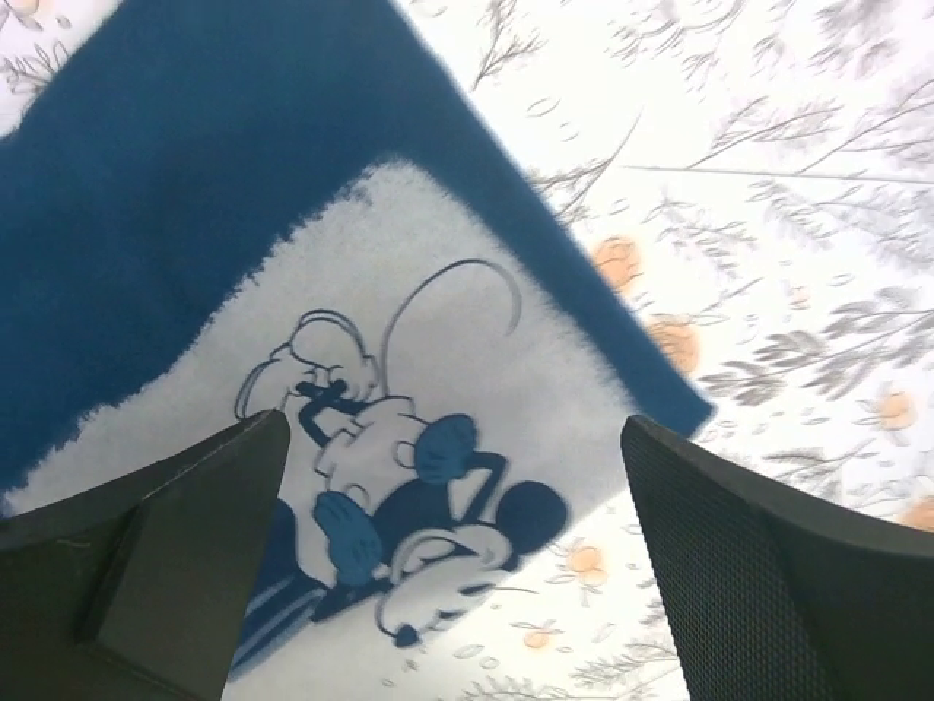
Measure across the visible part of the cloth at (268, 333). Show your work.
Actual size ≈ 20.3 cm
Edges: (40, 91), (502, 581)
Size in the image = sqrt((502 - 40)^2 + (581 - 91)^2) = 673 px
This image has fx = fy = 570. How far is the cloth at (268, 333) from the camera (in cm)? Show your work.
Distance from the camera = focal length * actual size / size in the image = 570 * 20.3 / 673 = 17.2 cm
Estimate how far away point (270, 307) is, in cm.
18.1
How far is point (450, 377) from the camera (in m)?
0.185
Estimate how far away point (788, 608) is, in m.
0.073
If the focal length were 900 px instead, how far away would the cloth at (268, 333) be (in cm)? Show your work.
Distance from the camera = focal length * actual size / size in the image = 900 * 20.3 / 673 = 27.1 cm
